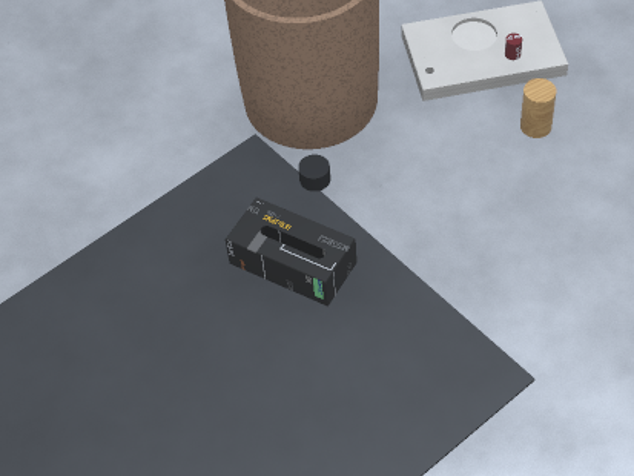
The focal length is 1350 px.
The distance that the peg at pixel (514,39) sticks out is 1.5 cm.
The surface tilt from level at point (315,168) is 1°.
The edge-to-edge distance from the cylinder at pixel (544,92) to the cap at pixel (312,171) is 13.6 cm.
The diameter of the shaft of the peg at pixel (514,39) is 1.2 cm.
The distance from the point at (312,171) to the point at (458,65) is 13.9 cm.
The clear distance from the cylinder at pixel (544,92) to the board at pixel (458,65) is 3.0 cm.
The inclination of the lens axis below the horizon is 53°.
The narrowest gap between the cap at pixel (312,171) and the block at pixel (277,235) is 3.7 cm.
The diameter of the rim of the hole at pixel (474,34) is 3.3 cm.
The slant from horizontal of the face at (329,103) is 88°.
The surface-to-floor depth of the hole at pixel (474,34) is 0.4 cm.
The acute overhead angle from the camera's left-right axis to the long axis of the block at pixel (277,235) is 30°.
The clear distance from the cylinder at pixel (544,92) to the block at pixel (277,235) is 15.7 cm.
